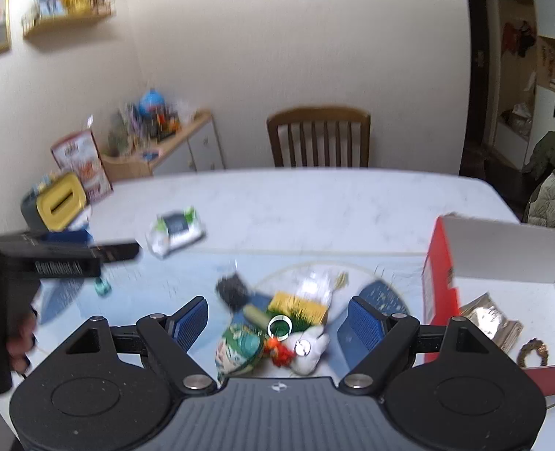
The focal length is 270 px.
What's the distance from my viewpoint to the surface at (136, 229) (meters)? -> 0.582
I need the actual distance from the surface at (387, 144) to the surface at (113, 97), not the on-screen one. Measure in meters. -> 1.315
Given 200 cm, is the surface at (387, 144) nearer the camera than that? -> yes
